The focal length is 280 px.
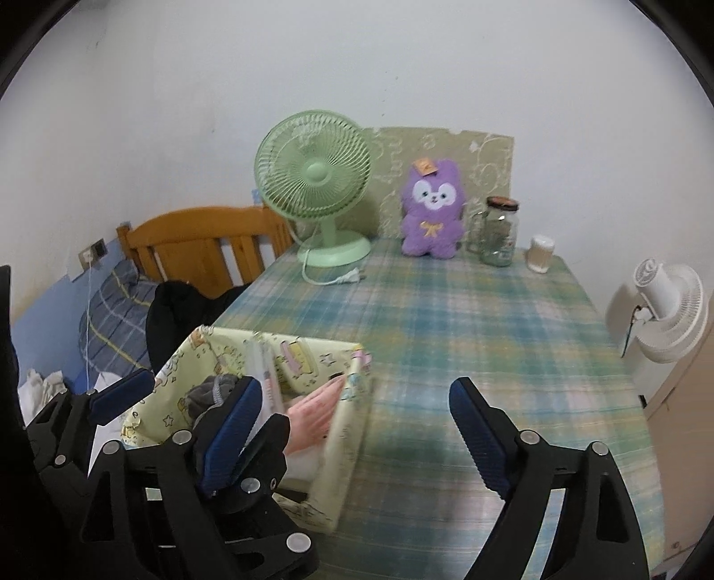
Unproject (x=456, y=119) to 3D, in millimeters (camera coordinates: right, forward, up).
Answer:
(224, 472, 412)

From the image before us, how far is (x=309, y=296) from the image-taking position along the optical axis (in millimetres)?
493

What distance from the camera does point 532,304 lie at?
414mm

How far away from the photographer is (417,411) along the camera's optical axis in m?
0.284

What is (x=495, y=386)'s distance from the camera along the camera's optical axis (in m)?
0.295

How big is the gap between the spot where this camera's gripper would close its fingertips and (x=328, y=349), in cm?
11.9

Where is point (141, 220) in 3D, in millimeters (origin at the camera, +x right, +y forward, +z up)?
(-904, 866, 367)

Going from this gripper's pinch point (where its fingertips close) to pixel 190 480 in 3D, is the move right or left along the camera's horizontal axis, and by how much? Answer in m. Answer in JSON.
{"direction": "left", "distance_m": 0.045}

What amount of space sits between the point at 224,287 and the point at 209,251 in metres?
0.148

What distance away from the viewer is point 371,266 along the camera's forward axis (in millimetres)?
566

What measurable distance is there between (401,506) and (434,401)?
0.127 metres

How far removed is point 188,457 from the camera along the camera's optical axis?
0.207 ft

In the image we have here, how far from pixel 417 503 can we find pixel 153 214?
1197mm

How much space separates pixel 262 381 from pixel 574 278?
637mm

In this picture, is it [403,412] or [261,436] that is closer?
[261,436]

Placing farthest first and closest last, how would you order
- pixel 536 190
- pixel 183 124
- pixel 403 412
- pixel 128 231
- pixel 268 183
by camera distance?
pixel 128 231 > pixel 183 124 > pixel 536 190 > pixel 268 183 > pixel 403 412

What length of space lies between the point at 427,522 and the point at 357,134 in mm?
545

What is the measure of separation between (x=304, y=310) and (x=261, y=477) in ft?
1.259

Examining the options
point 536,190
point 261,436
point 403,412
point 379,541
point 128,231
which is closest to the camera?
point 261,436

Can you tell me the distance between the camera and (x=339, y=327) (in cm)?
41.4

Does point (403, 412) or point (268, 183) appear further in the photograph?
point (268, 183)

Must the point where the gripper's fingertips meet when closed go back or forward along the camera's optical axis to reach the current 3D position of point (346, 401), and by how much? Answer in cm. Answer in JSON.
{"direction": "forward", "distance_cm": 6.5}

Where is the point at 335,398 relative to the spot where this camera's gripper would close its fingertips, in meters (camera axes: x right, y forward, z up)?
(-0.017, 0.095, -0.041)

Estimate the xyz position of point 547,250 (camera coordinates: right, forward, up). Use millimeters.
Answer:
(405, 466, 120)

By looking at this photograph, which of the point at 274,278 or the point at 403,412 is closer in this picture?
the point at 403,412

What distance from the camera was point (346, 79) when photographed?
47.0cm

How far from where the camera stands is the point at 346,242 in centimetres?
62.6
